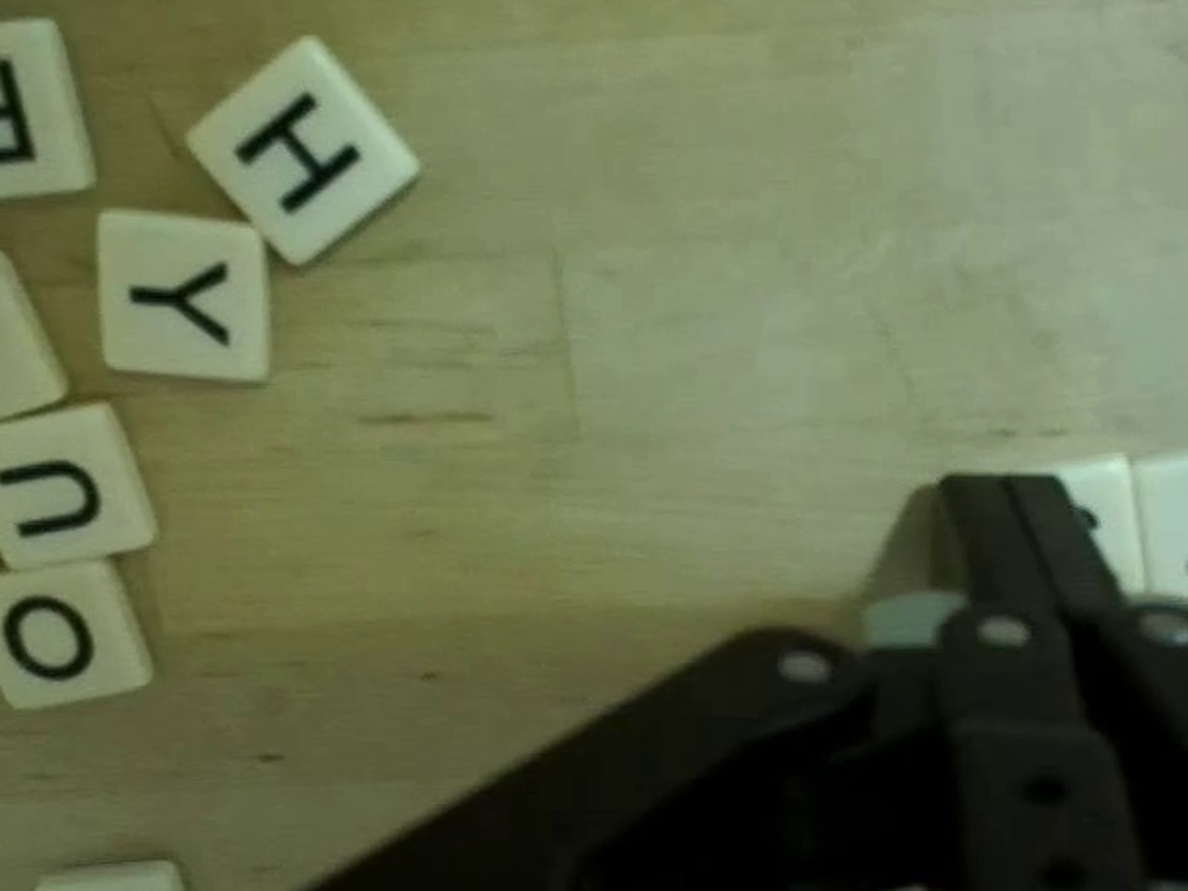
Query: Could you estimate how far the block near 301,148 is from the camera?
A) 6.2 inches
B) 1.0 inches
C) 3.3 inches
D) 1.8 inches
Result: A
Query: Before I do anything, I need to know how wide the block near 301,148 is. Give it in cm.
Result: 1.9 centimeters
